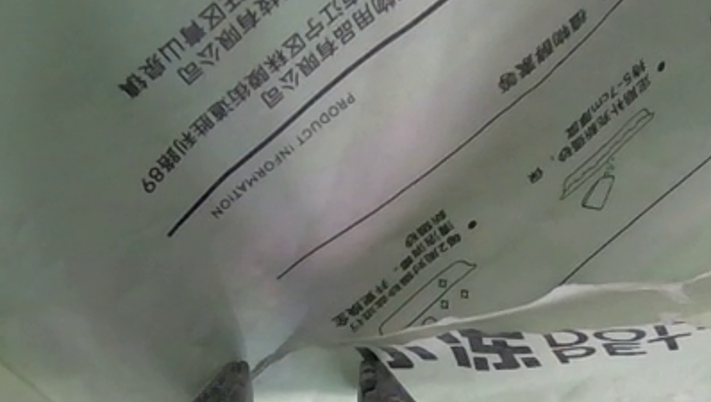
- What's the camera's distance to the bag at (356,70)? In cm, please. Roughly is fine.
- approx. 13 cm
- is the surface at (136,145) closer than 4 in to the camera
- no
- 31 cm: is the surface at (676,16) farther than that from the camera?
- no
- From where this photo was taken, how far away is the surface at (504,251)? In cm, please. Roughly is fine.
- approx. 16 cm
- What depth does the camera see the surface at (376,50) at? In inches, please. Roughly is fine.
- approx. 5 in
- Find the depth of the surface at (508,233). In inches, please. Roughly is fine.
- approx. 6 in
